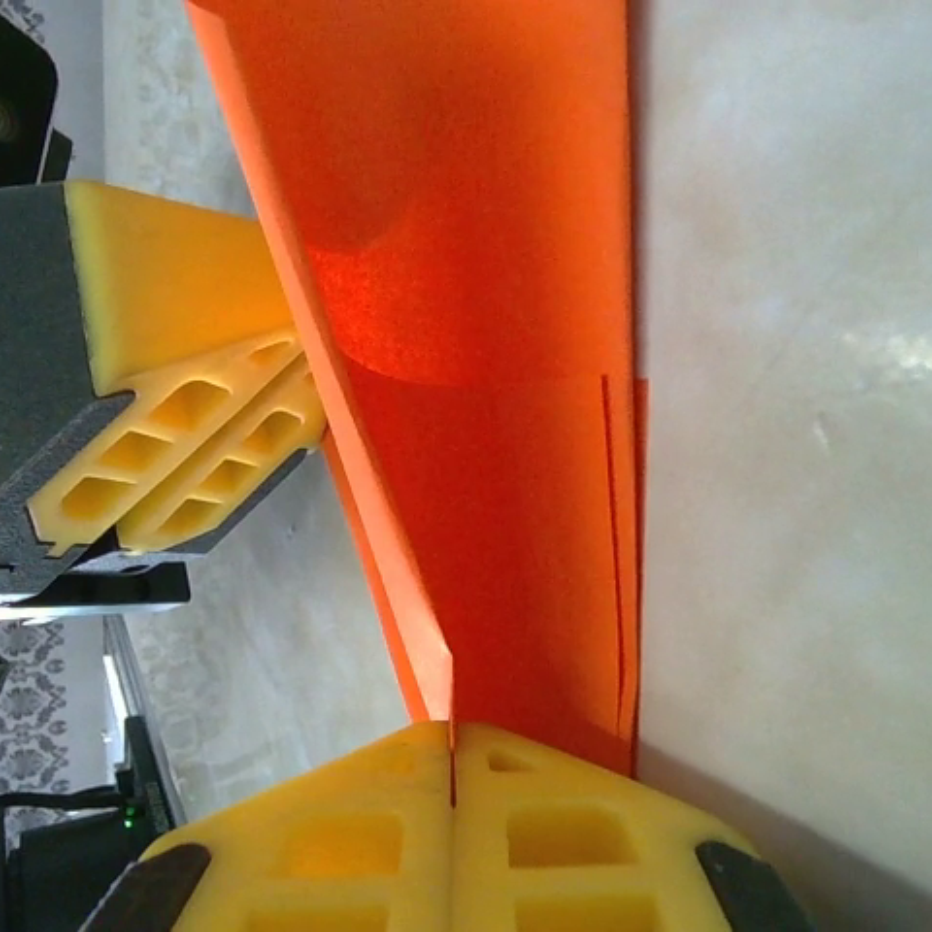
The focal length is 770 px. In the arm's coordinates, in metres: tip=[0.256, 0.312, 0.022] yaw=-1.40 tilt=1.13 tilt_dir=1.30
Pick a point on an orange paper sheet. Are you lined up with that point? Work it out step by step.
Orange paper sheet: pixel (433, 150)
Spot straight below the gripper: (540, 742)
Error right in the picture ≈ -0.004 m
Error up in the picture ≈ 0.075 m
Picture right, in the arm's axes = (cos(yaw), sin(yaw)) = (cos(-1.40), sin(-1.40)) = (0.170, -0.985)
Picture up, in the arm's axes = (-sin(yaw), cos(yaw)) = (0.985, 0.170)
Move = error right * picture right + error up * picture up = -0.004 * (0.170, -0.985) + 0.075 * (0.985, 0.170) = (0.073, 0.017) m
Target = tip + move = (0.256, 0.312) + (0.073, 0.017) = (0.329, 0.329) m
Distance to move = sqrt(0.073^2 + 0.017^2) = 0.075 m
Lined up (within 0.02 m)? 0.075 >= 0.02, so no
